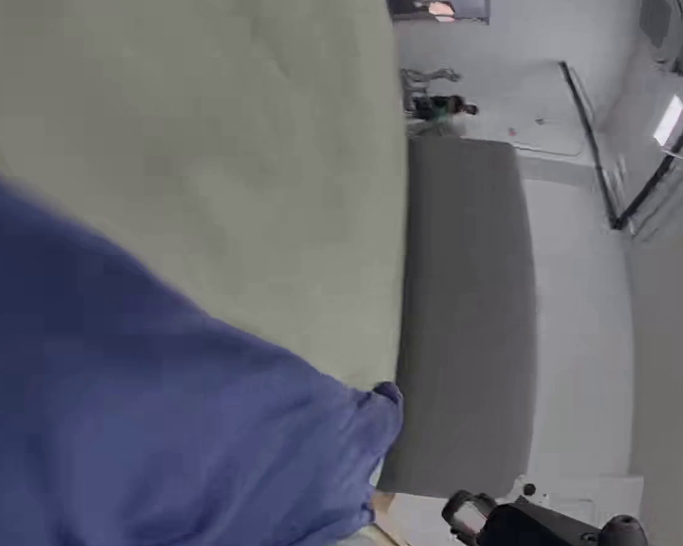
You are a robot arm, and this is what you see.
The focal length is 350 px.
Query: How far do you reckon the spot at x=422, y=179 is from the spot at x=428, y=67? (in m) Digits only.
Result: 6.957
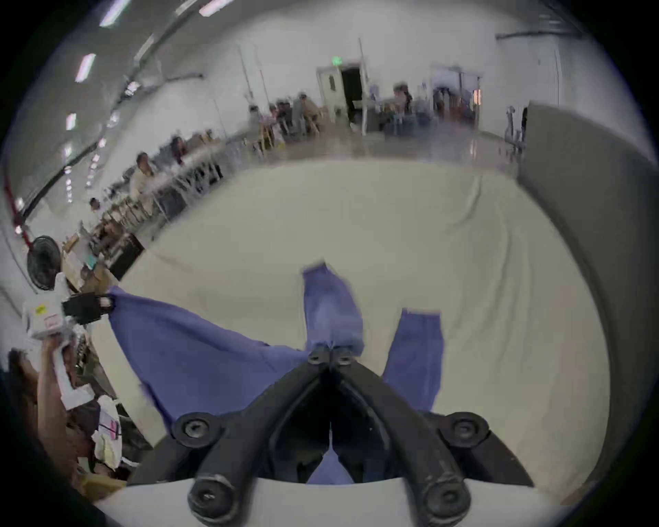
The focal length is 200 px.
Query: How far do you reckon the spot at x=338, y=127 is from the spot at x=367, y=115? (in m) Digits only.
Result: 2.090
